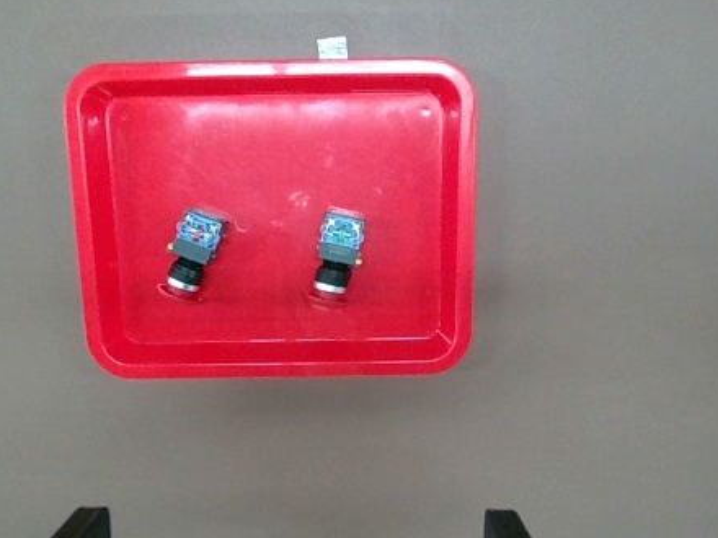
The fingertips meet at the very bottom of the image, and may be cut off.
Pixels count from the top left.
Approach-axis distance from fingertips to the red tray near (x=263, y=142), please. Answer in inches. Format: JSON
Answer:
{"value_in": 15.2}
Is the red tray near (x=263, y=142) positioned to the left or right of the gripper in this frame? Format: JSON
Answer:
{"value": "left"}
